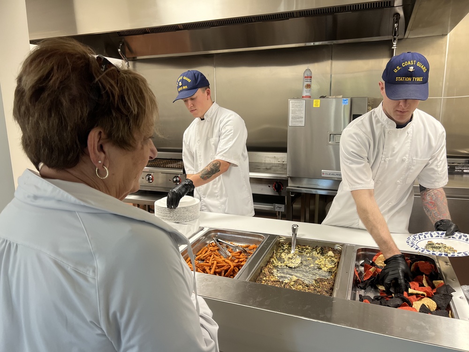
The estimated width of the navy baseball cap at (406, 77) is 20 cm.
The black nitrile glove at (395, 274) has a width of 11 cm.
